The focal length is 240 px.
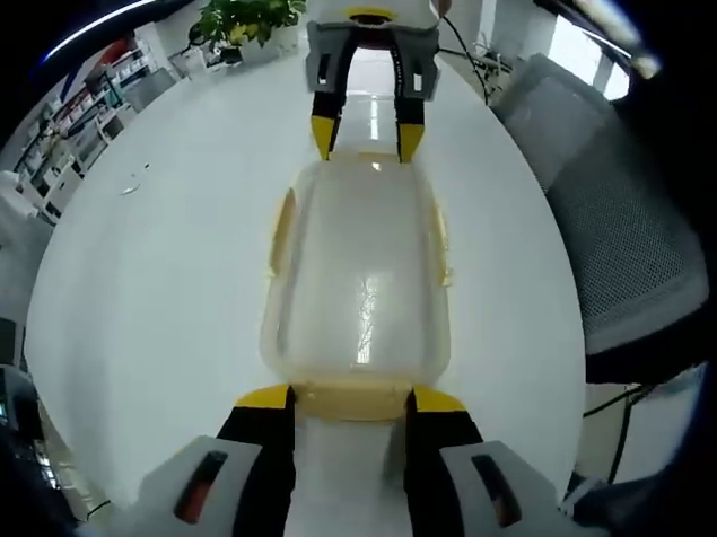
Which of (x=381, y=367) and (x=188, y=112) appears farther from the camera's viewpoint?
(x=188, y=112)

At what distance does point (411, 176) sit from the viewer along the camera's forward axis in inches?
7.95

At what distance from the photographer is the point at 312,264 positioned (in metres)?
0.163

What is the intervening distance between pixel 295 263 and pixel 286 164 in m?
0.127

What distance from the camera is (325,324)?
14.5 centimetres

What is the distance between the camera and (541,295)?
162 millimetres

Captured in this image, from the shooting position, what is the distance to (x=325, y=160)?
0.668 feet

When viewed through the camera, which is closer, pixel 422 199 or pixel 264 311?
pixel 264 311

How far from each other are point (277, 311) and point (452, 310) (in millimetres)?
122

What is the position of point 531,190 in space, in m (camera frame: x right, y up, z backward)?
(0.206, 0.095, -0.219)

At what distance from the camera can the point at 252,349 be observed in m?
0.146

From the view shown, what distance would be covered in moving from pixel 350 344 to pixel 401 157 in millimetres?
153

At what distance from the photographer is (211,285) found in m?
0.167

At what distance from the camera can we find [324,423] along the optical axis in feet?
0.414

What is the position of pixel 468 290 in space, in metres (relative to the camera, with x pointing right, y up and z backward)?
(0.082, -0.016, -0.165)

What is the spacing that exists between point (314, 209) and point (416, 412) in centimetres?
15.4

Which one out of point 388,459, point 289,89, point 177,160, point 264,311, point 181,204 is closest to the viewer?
point 388,459

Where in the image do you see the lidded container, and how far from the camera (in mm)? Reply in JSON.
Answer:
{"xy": [356, 280], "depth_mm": 157}
